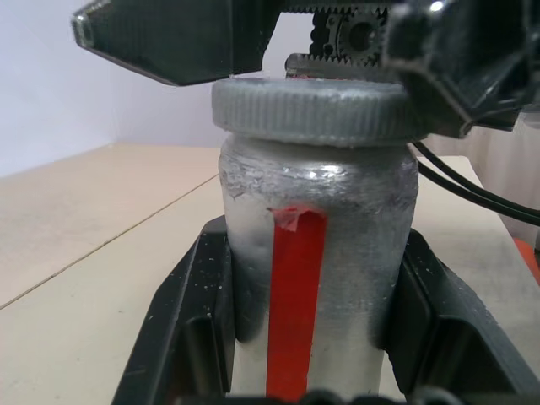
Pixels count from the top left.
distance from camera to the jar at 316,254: 6 centimeters.
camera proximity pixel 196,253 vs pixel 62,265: Pixel 196,253.
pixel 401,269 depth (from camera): 7 centimeters.
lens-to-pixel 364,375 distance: 8 centimeters.
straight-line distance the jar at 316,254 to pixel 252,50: 6 centimeters.
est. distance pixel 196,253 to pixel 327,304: 3 centimeters.
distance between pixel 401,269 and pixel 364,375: 3 centimeters.
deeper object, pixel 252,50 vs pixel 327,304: Pixel 252,50.
